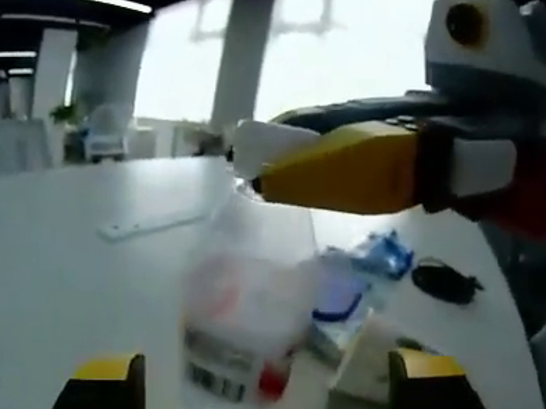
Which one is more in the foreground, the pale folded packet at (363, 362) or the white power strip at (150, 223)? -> That would be the pale folded packet.
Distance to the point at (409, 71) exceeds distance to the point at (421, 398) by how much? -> Close to 2088 mm.
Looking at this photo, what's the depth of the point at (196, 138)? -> Around 2995 mm.
